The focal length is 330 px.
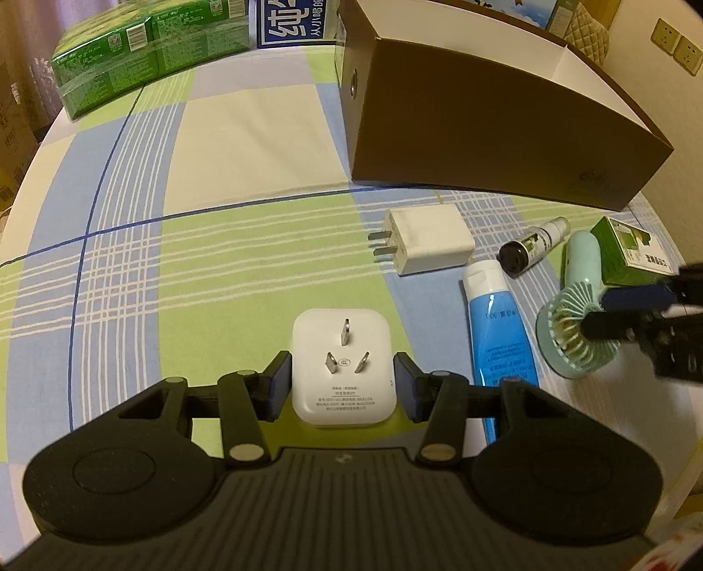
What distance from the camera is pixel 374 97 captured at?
18.0 centimetres

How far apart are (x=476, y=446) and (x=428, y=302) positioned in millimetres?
95

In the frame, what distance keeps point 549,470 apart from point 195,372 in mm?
174

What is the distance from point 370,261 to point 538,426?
164mm

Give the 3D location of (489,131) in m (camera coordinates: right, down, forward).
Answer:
(0.106, -0.107, 0.204)

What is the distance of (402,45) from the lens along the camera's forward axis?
14.8 centimetres

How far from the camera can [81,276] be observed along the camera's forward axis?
7.26 inches

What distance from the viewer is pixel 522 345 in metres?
0.176

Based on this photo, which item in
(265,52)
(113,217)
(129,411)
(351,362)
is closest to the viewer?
(129,411)

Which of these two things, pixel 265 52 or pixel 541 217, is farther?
pixel 265 52

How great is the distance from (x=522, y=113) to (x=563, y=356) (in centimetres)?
16.9

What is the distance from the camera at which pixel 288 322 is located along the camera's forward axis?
0.621ft

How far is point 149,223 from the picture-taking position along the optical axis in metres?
0.212

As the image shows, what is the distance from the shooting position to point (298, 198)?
9.29 inches

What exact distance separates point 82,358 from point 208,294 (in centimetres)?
10.0

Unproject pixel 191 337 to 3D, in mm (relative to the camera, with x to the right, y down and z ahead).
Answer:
(-89, 34, 177)

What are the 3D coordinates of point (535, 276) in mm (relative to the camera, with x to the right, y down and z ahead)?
(150, -3, 225)

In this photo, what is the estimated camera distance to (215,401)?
8.9cm

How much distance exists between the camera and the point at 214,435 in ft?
0.489

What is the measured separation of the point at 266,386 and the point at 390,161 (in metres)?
0.187

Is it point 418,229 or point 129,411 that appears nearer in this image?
point 129,411

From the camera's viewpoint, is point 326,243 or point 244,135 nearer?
point 326,243

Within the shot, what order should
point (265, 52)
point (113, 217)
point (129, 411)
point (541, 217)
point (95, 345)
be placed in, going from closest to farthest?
point (129, 411)
point (95, 345)
point (113, 217)
point (541, 217)
point (265, 52)
